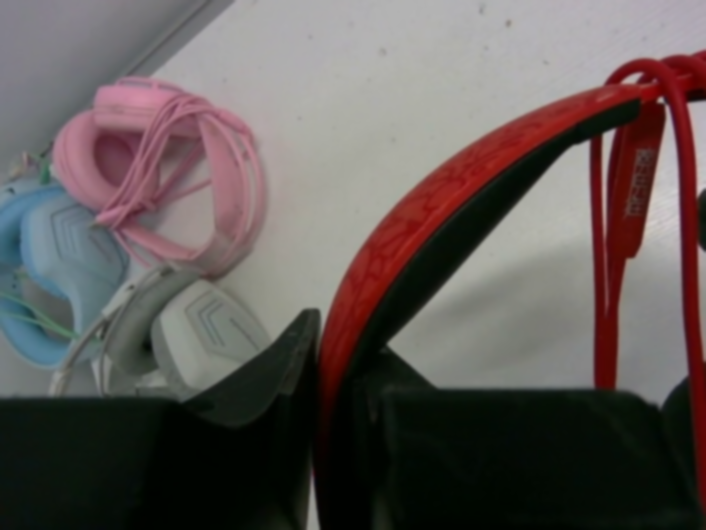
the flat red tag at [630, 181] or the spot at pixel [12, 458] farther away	the flat red tag at [630, 181]
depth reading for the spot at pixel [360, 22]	420 mm
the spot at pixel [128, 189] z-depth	436 mm
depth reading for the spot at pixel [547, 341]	336 mm
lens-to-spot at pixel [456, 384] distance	361 mm
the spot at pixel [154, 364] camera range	426 mm
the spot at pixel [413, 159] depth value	389 mm
